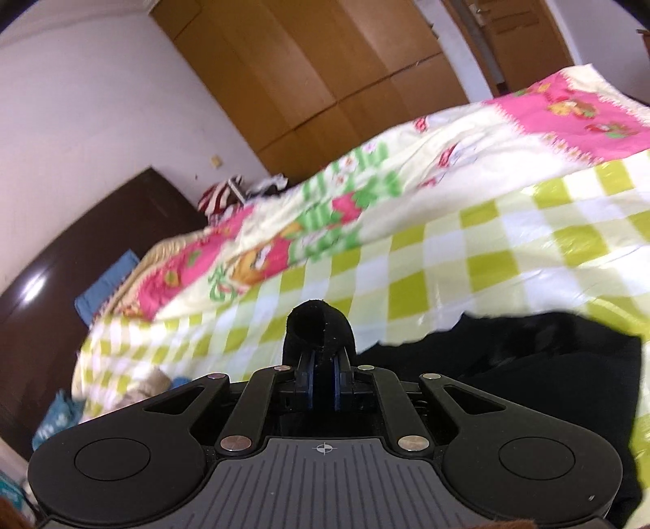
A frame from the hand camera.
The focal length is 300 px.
The camera sees the wooden wardrobe at x=325, y=73 at a depth of 1.716 m.
When point x=116, y=127 and point x=367, y=347 are compared by camera distance, the farther is point x=116, y=127.
Relative to the camera, point x=202, y=403 sits at a depth of 0.068 m.
Point x=252, y=330 has a depth from the camera of 0.520 m.
Point x=178, y=214 has a depth from the camera of 1.445 m.
Comparing point x=410, y=185 with point x=369, y=221, the object at greater depth is point x=410, y=185.
